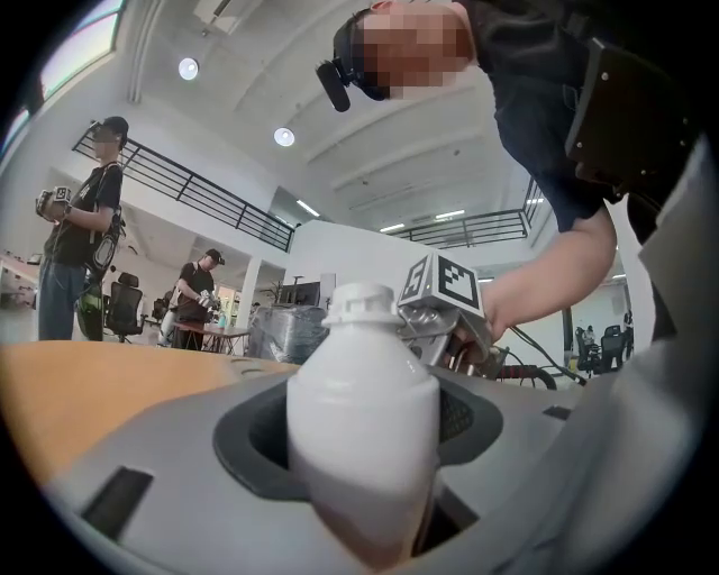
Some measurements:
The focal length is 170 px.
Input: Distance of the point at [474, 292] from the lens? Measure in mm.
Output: Around 151 millimeters.
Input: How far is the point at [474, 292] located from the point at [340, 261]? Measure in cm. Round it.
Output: It comes to 370 centimeters.
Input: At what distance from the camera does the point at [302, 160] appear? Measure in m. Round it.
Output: That's 5.44 meters.
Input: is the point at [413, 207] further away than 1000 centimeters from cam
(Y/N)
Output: N
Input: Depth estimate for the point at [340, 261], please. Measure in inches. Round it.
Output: Its depth is about 149 inches.
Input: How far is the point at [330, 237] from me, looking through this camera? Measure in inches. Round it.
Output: 166 inches from the camera.
